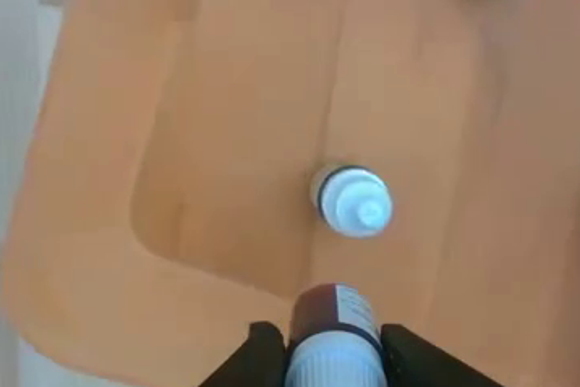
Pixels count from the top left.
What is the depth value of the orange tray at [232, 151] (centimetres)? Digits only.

16.4

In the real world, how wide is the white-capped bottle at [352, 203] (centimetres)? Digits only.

1.9

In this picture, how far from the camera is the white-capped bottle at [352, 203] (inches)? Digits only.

5.1

